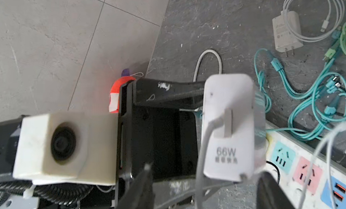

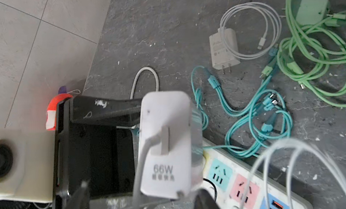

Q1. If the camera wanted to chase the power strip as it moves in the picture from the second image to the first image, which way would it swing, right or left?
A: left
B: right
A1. B

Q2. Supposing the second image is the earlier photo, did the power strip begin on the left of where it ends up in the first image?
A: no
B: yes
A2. B

